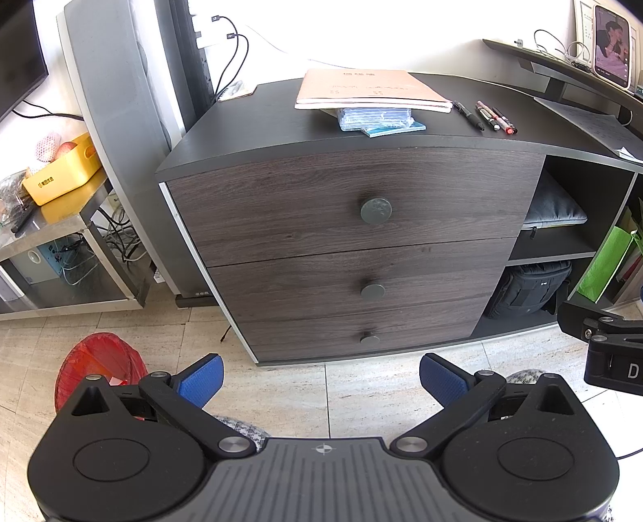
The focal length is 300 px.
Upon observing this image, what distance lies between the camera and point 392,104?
0.32 m

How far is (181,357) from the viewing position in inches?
34.11

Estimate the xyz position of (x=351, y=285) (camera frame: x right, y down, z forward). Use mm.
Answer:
(56, 45, 566)

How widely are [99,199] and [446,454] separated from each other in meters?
0.88

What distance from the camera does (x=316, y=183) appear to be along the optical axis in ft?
1.34

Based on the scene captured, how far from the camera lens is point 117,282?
745 millimetres

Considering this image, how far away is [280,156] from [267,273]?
23.6 cm

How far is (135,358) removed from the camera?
566 millimetres

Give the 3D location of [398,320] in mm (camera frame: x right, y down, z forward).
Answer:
(173, 132, 659)

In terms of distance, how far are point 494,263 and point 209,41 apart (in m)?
0.79

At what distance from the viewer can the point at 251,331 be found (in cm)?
68.0

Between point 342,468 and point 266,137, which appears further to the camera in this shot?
point 266,137

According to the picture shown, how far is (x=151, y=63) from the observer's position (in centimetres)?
46.9

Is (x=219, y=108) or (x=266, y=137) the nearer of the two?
(x=266, y=137)

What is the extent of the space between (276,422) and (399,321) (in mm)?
408

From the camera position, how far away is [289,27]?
0.59 m

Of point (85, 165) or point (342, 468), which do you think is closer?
point (342, 468)

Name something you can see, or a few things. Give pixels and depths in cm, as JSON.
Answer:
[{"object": "top drawer", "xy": [354, 201], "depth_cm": 43.2}]
